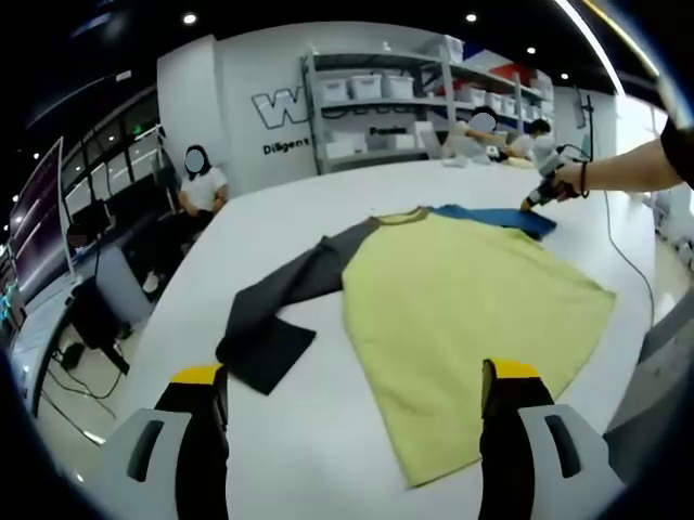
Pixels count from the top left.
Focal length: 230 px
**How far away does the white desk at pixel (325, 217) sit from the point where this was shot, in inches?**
21.3

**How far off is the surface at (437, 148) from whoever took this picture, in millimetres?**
1758

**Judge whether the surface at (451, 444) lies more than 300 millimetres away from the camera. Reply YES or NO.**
NO

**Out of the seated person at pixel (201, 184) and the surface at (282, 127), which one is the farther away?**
surface at (282, 127)

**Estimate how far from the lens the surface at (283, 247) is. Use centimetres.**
43.3

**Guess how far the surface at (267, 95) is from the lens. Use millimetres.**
1978

